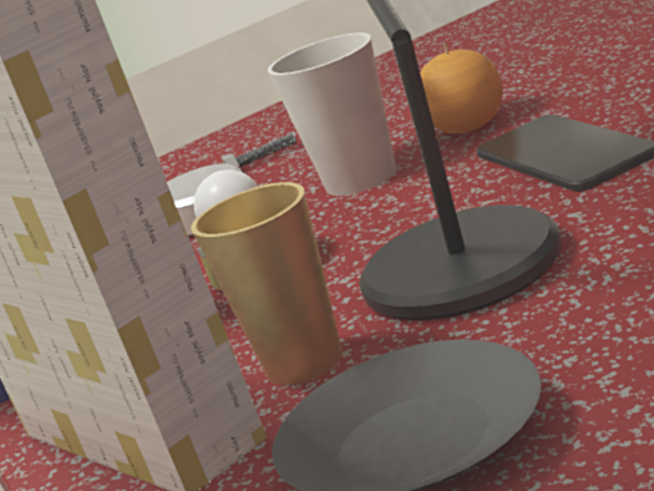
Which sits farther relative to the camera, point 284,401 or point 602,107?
point 602,107

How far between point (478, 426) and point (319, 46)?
508 millimetres

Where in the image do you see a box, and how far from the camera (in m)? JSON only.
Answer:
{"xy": [74, 236], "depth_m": 0.652}

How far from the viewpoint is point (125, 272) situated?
670mm

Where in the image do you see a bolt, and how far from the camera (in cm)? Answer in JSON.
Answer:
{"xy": [260, 151], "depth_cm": 122.8}

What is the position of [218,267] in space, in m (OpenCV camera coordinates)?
(-0.064, 0.013, 0.763)

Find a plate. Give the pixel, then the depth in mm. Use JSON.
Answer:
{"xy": [406, 419], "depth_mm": 702}

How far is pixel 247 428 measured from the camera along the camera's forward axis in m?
0.73

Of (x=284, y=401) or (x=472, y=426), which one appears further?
(x=284, y=401)

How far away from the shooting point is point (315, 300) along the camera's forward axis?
2.547ft

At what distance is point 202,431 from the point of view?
27.94 inches

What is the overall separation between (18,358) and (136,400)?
13.0 cm

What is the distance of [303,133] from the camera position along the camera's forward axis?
1.06 meters

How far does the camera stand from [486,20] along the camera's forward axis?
1457 mm

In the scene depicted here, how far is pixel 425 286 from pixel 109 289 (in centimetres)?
23.1

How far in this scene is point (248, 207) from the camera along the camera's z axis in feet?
2.65

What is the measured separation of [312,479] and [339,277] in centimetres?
28.1

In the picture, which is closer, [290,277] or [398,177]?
[290,277]

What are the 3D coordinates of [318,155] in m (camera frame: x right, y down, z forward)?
(-0.007, -0.074, 1.064)

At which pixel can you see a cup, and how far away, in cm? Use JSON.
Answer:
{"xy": [338, 111], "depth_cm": 103.5}

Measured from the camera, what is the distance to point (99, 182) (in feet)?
2.15
